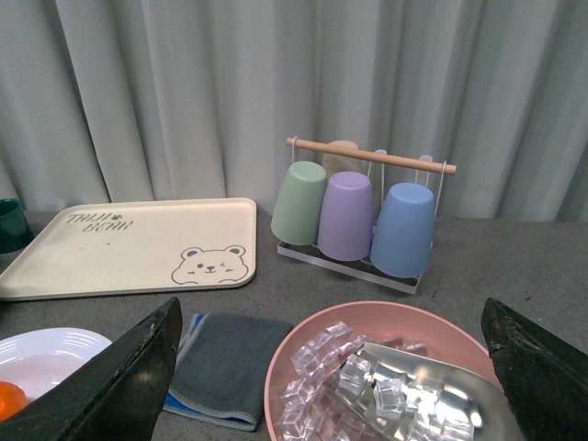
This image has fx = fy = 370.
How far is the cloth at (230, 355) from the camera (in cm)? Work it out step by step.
Real span ≈ 13.0 cm
Edges: (213, 422), (241, 315)
Span in pixels = √((241 − 213)² + (422 − 315)²) = 111 px
Depth = focal length × real span ÷ span in pixels = 370 × 13.0 ÷ 111 = 43.3 cm
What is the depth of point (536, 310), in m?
0.50
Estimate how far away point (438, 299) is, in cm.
52.0
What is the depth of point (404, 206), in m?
0.43
